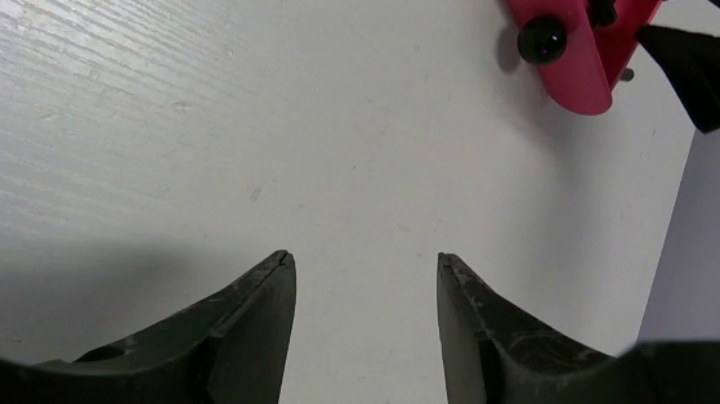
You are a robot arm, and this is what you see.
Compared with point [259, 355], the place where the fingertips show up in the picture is higher.
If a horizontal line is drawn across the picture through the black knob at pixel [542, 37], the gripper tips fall below it.
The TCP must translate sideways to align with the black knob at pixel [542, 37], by 101 mm to the right.
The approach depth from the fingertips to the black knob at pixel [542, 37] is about 194 mm.
